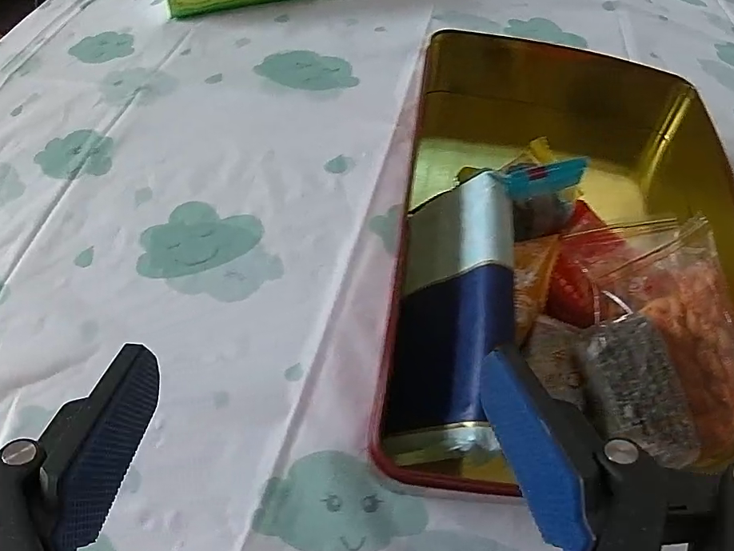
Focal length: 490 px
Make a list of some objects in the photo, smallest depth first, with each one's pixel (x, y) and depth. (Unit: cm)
clear snack bag: [634, 389], 13.2 cm
clear snack bag: [549, 350], 17.6 cm
orange snack packet: [534, 260], 19.3 cm
red snack packet: [571, 300], 19.9 cm

